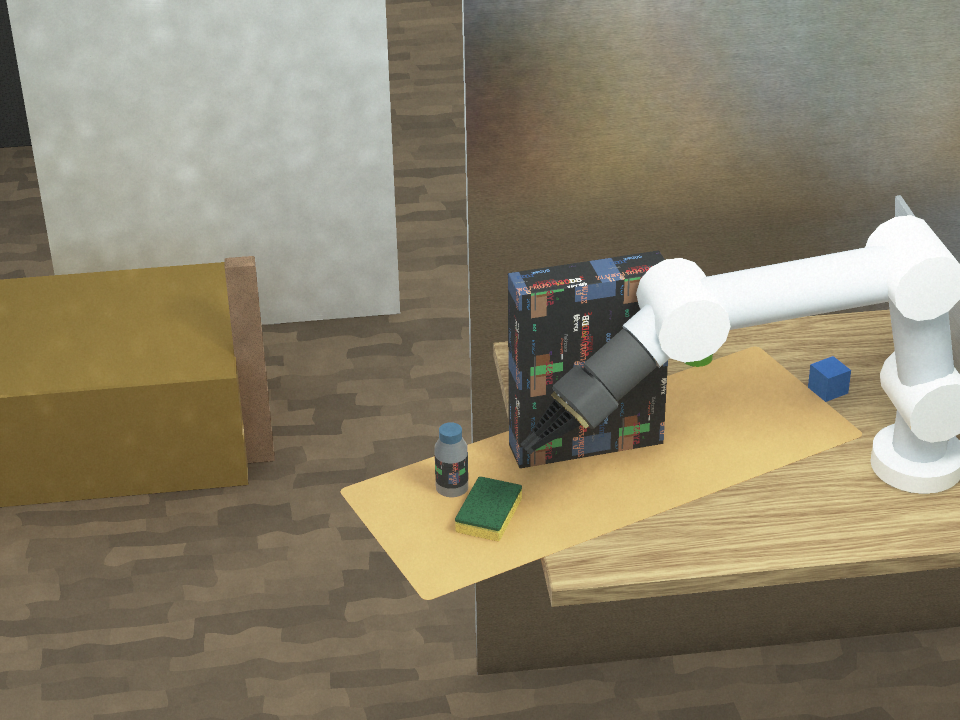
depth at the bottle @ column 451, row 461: 2.37 meters.
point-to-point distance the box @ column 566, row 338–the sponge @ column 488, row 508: 0.24 meters.
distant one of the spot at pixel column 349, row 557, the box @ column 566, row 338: The spot at pixel column 349, row 557.
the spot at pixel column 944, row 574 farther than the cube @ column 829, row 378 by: 0.85 meters.
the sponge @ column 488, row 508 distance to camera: 2.35 meters.
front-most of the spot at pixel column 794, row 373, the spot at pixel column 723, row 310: The spot at pixel column 723, row 310.
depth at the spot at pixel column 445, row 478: 2.39 meters.
